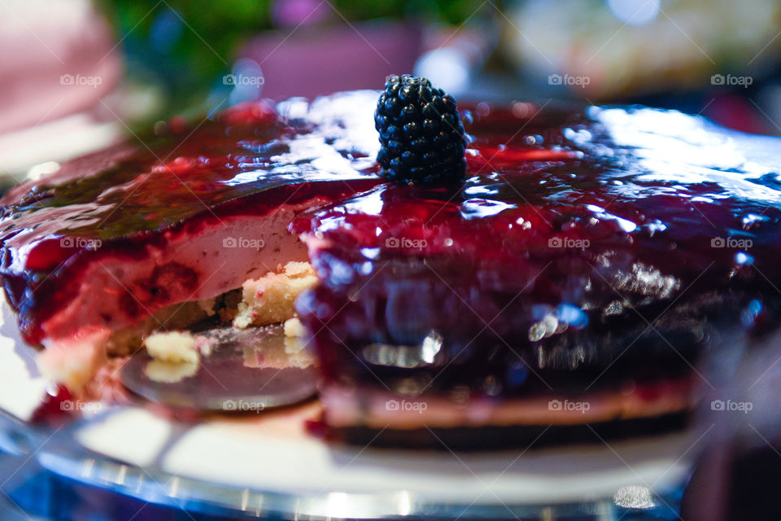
Before I pick it up, is the blackberry wider than 37 mm?
no

